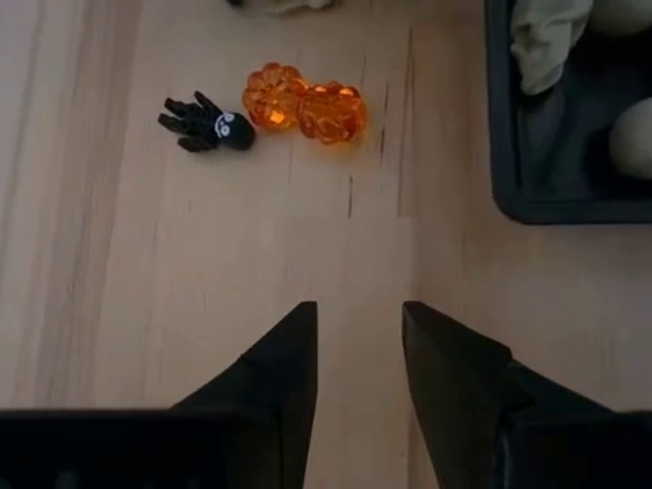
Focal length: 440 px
**Find the distance between the spot at pixel x=496, y=184 and the camera. (Unit: m)**
0.09

**Find the distance between the spot at pixel x=549, y=52 and the camera. (Unit: m)**
0.13

**Find the distance between the spot at pixel x=493, y=121 and the camera. (Unit: m)**
0.09

**Find the distance between the spot at pixel x=477, y=154 and the camera. (Unit: m)**
0.14

